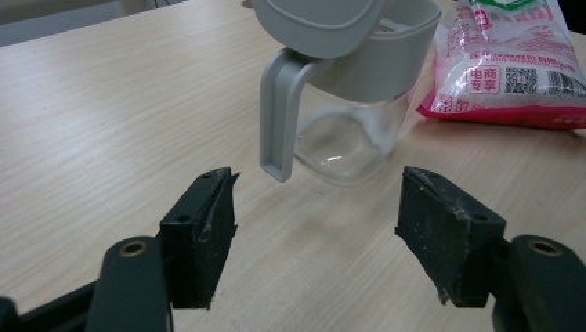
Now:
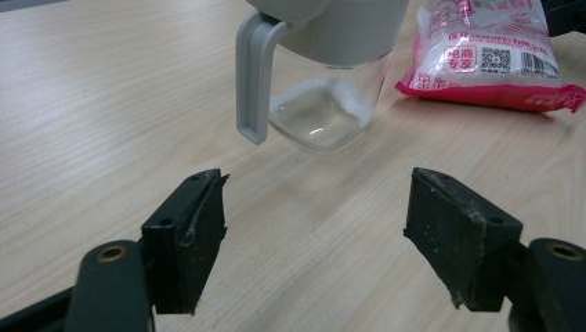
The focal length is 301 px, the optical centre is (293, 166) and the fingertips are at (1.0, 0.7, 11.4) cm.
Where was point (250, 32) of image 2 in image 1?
[276, 71]
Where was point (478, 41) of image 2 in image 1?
[501, 60]
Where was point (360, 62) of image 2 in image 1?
[384, 98]
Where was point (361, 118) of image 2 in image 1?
[383, 146]
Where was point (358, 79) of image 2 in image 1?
[382, 113]
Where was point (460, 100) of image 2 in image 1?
[484, 120]
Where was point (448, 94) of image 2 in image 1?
[471, 116]
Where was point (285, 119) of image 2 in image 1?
[305, 148]
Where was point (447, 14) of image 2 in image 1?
[465, 32]
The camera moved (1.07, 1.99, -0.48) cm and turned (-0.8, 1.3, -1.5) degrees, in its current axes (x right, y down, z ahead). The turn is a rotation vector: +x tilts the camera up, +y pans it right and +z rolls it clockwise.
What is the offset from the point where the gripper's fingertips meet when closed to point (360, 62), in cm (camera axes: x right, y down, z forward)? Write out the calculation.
Match in image 1: (384, 98)
Lens distortion: small
Without the rotation = (384, 98) rotated by (0.8, -1.3, 1.5) degrees = (379, 96)
Shift in y = 96 - 62 = 34 px
Pixels from centre = 96 - 166 = -70 px
Depth = (focal length × move down - pixels from centre × move ahead) / shift = (301 × 1.99 - (-70) × (-0.48)) / 34 = (598.99 - 33.6) / 34 = 565.39 / 34 = 16.6 cm
Right of the camera = (x - centre x) × depth / focal length = (360 - 293) × 16.6 / 301 = 3.7 cm
Down from the camera = (y - centre y) × depth / focal length = (62 - 166) × 16.6 / 301 = -5.7 cm
Offset = (right, down, depth) - fingertips = (3.7, -5.7, 16.6) - (1.0, 0.7, 11.4) = (2.7, -6.4, 5.2) cm
Between the fingers? no
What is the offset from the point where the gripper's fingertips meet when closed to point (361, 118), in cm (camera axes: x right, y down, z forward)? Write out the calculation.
Match in image 1: (383, 146)
Lens distortion: small
Without the rotation = (383, 146) rotated by (0.8, -1.3, 1.5) degrees = (376, 144)
Shift in y = 144 - 118 = 26 px
Pixels from centre = 144 - 166 = -22 px
Depth = (focal length × move down - pixels from centre × move ahead) / shift = (301 × 1.99 - (-22) × (-0.48)) / 26 = (598.99 - 10.56) / 26 = 588.43 / 26 = 22.6 cm
Right of the camera = (x - centre x) × depth / focal length = (361 - 293) × 22.6 / 301 = 5.1 cm
Down from the camera = (y - centre y) × depth / focal length = (118 - 166) × 22.6 / 301 = -3.6 cm
Offset = (right, down, depth) - fingertips = (5.1, -3.6, 22.6) - (1.0, 0.7, 11.4) = (4.1, -4.3, 11.2) cm
Between the fingers? no
